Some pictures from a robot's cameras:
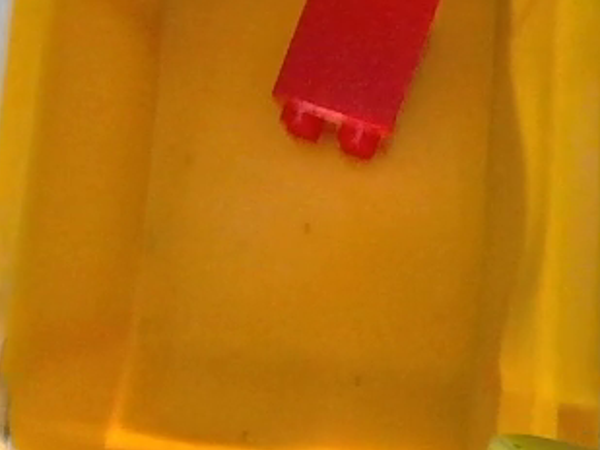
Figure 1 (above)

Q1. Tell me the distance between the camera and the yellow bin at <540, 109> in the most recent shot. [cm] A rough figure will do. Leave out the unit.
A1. 16

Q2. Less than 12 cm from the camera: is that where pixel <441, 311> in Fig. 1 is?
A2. no

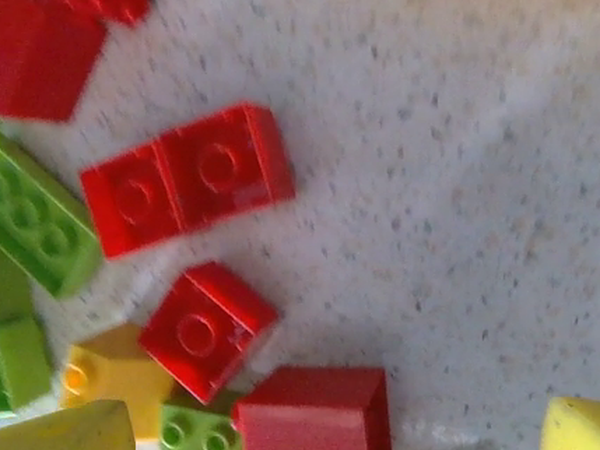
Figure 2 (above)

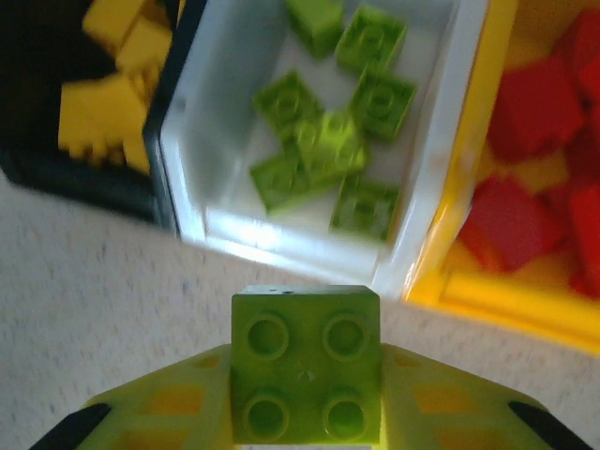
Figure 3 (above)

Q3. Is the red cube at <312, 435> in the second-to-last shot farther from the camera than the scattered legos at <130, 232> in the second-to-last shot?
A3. no

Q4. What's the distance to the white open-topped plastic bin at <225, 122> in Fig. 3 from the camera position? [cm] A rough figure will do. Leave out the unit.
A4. 19

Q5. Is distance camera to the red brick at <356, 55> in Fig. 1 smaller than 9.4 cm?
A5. no

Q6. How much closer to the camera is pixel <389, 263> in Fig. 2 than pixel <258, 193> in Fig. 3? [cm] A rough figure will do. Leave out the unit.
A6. 4

